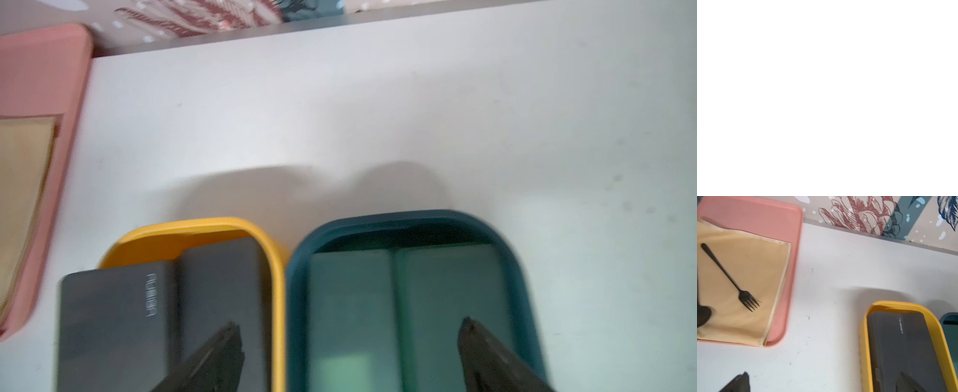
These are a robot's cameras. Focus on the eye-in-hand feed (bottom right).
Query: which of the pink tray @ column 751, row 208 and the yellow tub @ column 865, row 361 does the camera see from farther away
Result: pink tray
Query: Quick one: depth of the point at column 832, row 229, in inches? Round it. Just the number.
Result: 19
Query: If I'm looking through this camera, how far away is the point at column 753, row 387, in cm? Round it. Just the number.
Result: 28
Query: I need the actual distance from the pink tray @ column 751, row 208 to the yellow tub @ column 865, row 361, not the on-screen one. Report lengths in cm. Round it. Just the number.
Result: 47
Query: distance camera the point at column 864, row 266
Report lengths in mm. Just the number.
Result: 440
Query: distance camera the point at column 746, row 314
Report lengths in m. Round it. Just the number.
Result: 0.32
